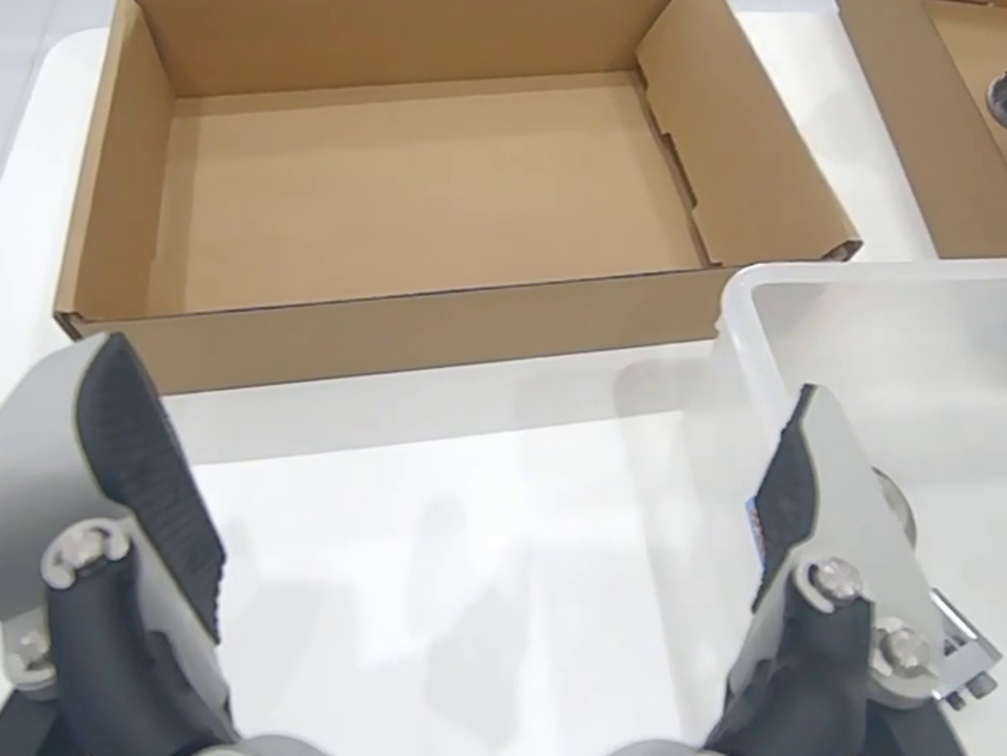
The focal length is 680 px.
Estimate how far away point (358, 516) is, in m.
0.286
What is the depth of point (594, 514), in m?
0.288
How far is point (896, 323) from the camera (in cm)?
26.5
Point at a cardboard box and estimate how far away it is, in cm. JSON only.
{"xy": [420, 93], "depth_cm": 41.2}
